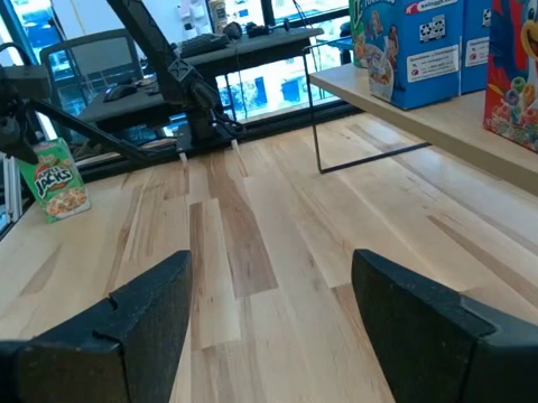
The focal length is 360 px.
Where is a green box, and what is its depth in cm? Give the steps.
Pixel: (52, 177)
Endpoints: (37, 144), (69, 215)
Size in pixels = √((69 − 37)² + (215 − 144)²) = 78 px
Actual size ≈ 12.5 cm
Distance from the camera = focal length × actual size / size in pixels = 360 × 12.5 / 78 = 57.7 cm
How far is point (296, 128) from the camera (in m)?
0.76
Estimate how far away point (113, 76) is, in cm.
167.7
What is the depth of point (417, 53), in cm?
25.3
